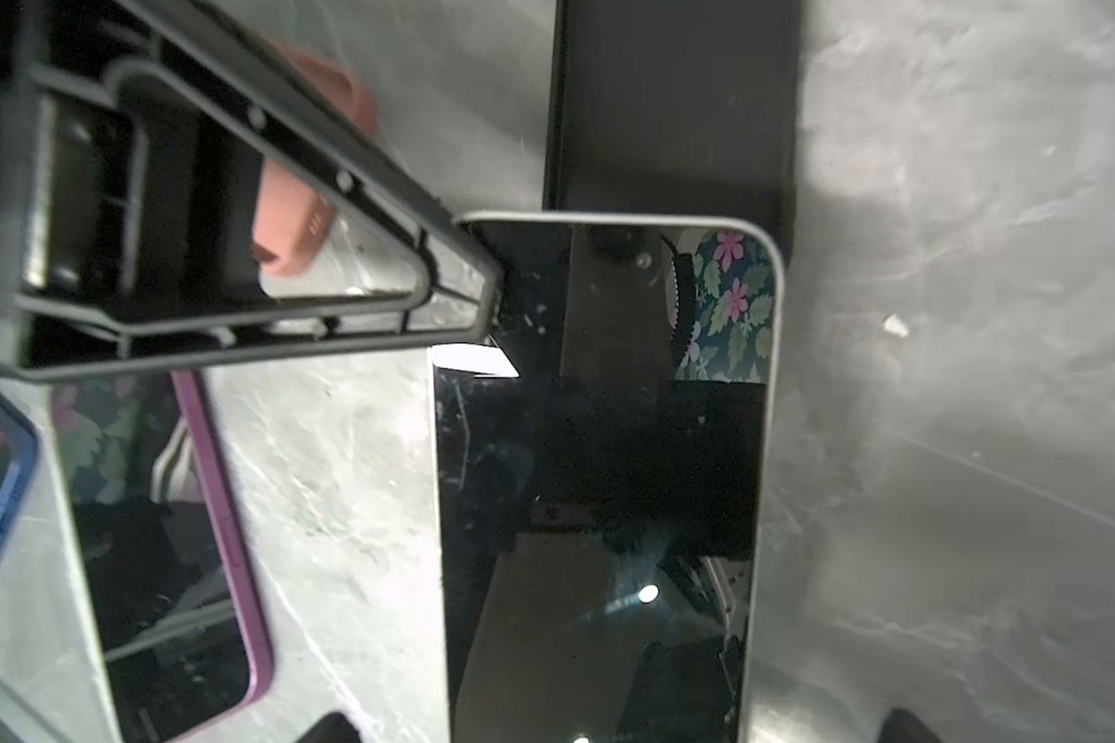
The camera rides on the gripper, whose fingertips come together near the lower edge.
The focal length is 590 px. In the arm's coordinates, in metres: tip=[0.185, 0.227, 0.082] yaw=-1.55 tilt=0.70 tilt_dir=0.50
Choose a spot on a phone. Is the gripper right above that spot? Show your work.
Phone: at (604, 413)
Going straight down, the gripper lands at: (655, 683)
Gap right in the image ≈ -0.006 m
Gap up in the image ≈ 0.051 m
Image right, in the arm's axes = (cos(yaw), sin(yaw)) = (cos(-1.55), sin(-1.55)) = (0.021, -1.000)
Image up, in the arm's axes = (-sin(yaw), cos(yaw)) = (1.000, 0.021)
Move = gap right × image right + gap up × image up = -0.006 × (0.021, -1.000) + 0.051 × (1.000, 0.021) = (0.051, 0.007) m
Target = tip + move = (0.185, 0.227) + (0.051, 0.007) = (0.236, 0.234) m
Distance to move = √(0.051² + 0.007²) = 0.051 m
Lined up (within 0.02 m)? 0.051 ≥ 0.02, so no
